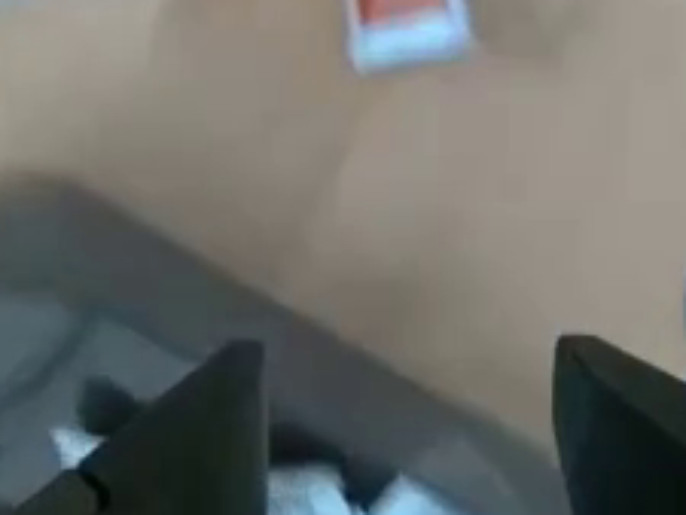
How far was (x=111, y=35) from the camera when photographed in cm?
19.7

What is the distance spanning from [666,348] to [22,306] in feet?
0.466

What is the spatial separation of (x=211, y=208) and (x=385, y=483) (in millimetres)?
73

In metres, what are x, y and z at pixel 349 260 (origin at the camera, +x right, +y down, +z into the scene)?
(0.001, 0.000, 0.214)

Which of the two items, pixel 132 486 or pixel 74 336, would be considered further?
pixel 74 336

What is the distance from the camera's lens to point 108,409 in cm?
22.3

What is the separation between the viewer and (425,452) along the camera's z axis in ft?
0.742

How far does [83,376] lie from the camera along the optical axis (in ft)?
0.724

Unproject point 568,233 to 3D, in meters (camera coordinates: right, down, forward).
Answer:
(0.048, -0.005, 0.213)

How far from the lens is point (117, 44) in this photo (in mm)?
197

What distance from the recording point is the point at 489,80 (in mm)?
202

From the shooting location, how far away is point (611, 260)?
0.706 feet

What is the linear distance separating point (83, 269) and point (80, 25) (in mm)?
52

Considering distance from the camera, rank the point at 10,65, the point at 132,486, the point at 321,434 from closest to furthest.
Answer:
1. the point at 132,486
2. the point at 10,65
3. the point at 321,434

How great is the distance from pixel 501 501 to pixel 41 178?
125mm

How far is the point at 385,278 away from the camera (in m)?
0.215

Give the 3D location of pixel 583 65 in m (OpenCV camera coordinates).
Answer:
(0.049, -0.039, 0.201)

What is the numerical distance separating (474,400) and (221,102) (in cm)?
8.7

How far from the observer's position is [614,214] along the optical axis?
21.2 centimetres

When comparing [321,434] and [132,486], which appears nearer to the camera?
[132,486]

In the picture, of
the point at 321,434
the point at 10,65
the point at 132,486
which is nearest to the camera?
the point at 132,486

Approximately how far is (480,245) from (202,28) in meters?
0.074
